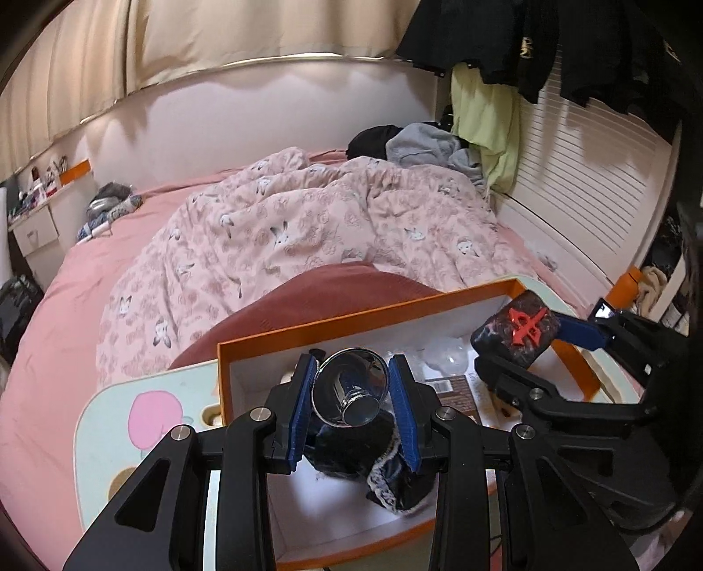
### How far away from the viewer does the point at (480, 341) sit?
That's 0.136 m.

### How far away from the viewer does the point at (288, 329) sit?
That's 0.154 m.

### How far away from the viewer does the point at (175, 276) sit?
That's 0.540 m.

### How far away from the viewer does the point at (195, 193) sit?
That's 0.795 m.

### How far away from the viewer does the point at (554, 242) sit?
That's 0.695 m.

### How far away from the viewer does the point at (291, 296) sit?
That's 0.282 m.

